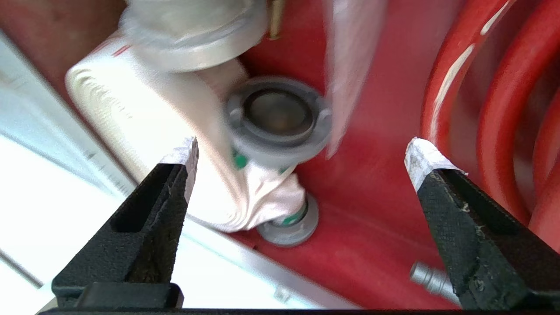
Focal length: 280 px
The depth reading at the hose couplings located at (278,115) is 288 millimetres.
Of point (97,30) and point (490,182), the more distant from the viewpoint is point (97,30).
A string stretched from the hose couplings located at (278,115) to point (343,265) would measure 284 millimetres.
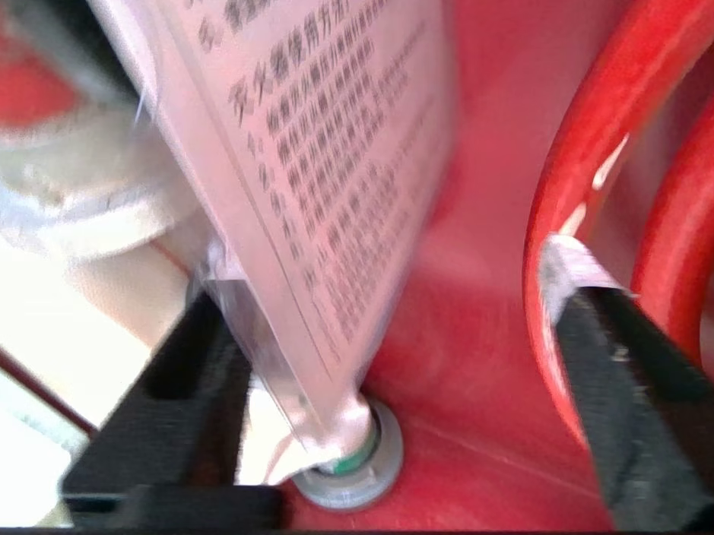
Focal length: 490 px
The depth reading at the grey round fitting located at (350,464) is 426 millimetres.
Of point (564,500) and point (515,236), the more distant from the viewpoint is point (564,500).
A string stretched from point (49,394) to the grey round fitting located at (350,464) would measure 246 millimetres.
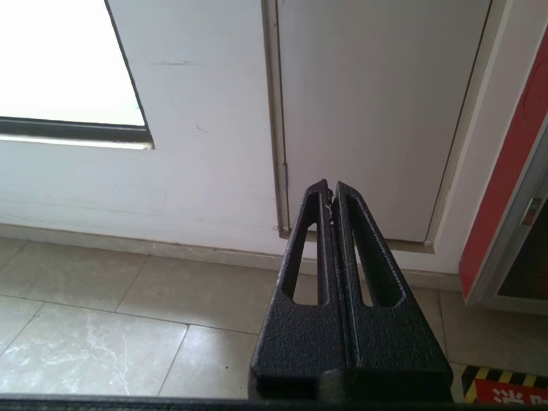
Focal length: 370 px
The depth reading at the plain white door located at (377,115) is 1056 millimetres.
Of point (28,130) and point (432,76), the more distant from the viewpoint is point (28,130).
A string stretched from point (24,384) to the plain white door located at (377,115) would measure 1408 millimetres.
